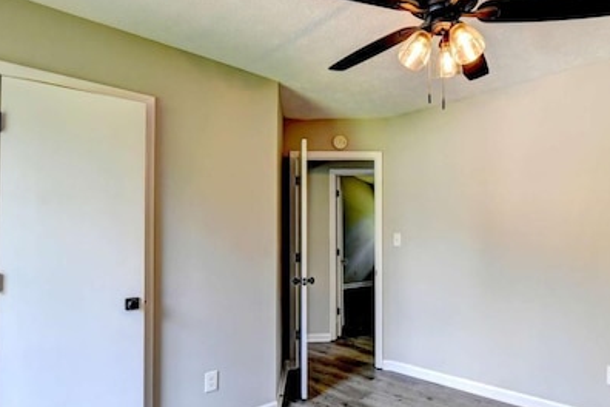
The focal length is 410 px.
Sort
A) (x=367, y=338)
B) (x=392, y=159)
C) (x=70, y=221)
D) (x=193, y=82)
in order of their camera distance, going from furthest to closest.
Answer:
(x=367, y=338) > (x=392, y=159) > (x=193, y=82) > (x=70, y=221)

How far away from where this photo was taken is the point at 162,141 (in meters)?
2.56

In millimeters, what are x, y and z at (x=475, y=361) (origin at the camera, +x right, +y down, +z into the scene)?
(1377, 1272, 3041)

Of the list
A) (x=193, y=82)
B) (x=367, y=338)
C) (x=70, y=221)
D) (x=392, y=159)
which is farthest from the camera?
(x=367, y=338)

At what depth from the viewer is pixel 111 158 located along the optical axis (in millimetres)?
2319

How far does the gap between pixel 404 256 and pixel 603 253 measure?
1622mm

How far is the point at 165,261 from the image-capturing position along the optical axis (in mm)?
2522

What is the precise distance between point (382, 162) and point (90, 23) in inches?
95.5

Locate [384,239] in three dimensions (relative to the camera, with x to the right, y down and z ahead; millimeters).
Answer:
(782, 354, 3804)

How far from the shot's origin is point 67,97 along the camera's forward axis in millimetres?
2239

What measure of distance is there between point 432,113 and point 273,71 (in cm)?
145

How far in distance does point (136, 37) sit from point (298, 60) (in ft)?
3.02

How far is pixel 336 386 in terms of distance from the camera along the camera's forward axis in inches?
132

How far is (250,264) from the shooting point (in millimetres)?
2872

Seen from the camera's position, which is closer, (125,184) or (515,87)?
(125,184)

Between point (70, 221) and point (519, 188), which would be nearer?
point (70, 221)

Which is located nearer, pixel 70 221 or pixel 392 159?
pixel 70 221

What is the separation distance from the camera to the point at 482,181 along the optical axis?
3.07 metres

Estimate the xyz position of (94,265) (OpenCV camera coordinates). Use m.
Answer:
(-1.05, 0.33, 2.25)

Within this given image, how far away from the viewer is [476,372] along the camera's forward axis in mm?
3024

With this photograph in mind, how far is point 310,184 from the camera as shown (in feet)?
16.3

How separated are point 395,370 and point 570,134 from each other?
8.13ft

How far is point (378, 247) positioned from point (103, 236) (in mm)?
2353
